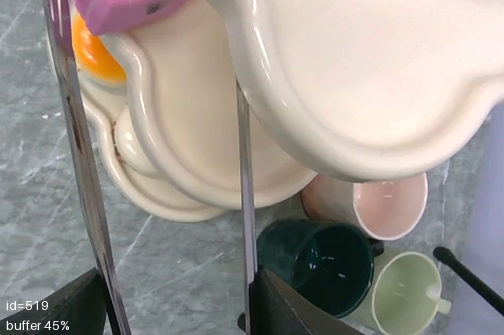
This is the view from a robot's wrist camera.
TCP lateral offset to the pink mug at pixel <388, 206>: 194 mm to the right
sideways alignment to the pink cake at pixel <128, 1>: 29 mm to the left
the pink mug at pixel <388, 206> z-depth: 408 mm
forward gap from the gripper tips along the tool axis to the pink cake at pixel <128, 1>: 139 mm
